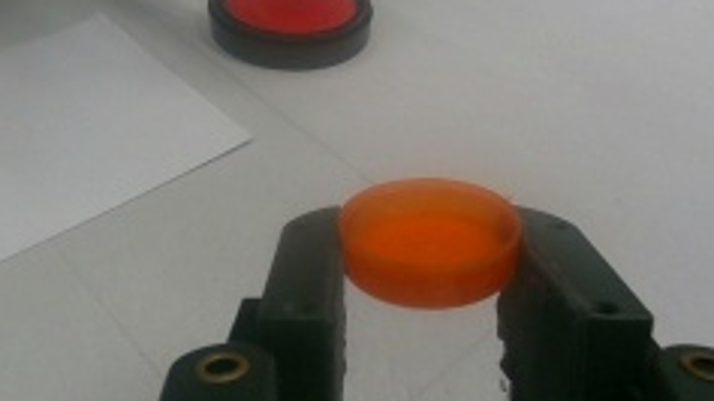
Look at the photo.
**Question:** When the red pad tin seen at (290, 10) is the comparison point, does the shallow orange round cap seen at (429, 236) sit farther from the camera or closer to it?
**Answer:** Closer.

**Question:** The shallow orange round cap seen at (429, 236) stays put; if you carried the red pad tin seen at (290, 10) there, would you move it right or left across the image?
**Answer:** Right.

**Question:** Is the shallow orange round cap seen at (429, 236) more than 50 millimetres wide? (Y/N)
**Answer:** N.

**Question:** The red pad tin seen at (290, 10) stays where it is. Does the shallow orange round cap seen at (429, 236) need to move up or down in the image to get there?
**Answer:** Up.

